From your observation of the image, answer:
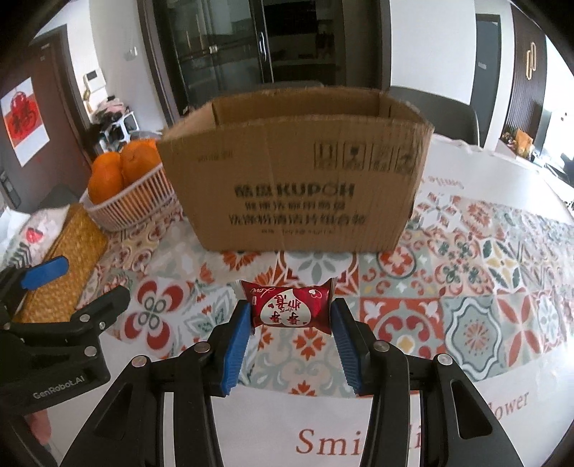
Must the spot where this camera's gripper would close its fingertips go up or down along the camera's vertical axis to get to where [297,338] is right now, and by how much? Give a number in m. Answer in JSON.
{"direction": "down", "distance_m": 0.047}

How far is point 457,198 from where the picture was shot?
11.52 inches

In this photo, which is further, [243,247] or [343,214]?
[243,247]

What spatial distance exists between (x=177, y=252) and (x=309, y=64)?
10.320 ft

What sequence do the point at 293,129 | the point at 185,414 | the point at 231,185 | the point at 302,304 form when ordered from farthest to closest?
the point at 231,185 → the point at 293,129 → the point at 302,304 → the point at 185,414

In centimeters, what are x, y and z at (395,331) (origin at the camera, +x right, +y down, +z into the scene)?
(10.0, 8.0, 18.3)

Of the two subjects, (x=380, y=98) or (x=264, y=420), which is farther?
(x=380, y=98)

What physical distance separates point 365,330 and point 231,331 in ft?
0.181

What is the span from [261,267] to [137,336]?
0.572 ft

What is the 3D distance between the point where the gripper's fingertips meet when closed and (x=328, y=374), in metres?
0.088

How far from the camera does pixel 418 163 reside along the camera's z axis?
0.470ft

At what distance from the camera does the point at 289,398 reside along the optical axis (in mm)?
156

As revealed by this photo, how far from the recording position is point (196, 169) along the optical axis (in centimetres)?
16.9

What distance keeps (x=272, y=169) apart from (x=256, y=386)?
0.184 m

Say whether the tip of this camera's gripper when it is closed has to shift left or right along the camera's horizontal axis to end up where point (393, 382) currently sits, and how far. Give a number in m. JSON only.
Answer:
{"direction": "right", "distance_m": 0.030}

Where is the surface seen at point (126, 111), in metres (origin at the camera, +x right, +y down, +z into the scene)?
(-1.281, -1.067, 1.124)

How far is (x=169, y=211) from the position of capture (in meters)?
0.336

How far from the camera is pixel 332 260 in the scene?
24.2 centimetres

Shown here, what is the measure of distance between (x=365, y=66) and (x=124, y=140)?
181.5cm

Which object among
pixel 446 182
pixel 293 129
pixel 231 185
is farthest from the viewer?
pixel 446 182

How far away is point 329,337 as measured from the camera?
0.619ft

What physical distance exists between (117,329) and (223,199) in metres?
0.217

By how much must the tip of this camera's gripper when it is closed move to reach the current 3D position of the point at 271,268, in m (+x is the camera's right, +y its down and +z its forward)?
(-0.022, -0.013, 0.114)

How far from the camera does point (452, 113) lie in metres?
0.465

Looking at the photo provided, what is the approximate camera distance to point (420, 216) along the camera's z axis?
273 mm

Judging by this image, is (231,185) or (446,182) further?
(446,182)

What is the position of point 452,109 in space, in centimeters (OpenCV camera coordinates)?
(52.3, -44.5, 45.9)
